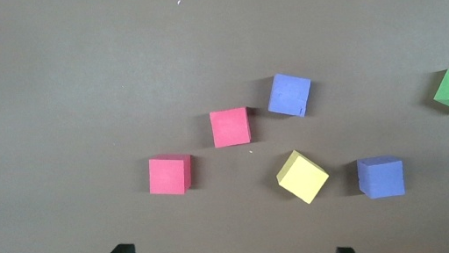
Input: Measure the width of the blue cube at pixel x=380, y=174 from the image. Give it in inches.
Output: Best guess: 2.9 inches.
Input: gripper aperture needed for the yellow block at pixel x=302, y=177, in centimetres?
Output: Around 7.2 centimetres across.
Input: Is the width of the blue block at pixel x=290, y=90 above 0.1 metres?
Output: no
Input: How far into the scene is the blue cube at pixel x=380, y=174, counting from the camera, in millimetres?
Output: Roughly 575 millimetres.
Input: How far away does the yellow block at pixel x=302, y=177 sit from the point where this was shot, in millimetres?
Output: Close to 574 millimetres.
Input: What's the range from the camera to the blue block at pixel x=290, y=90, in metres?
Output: It's about 0.558 metres away.
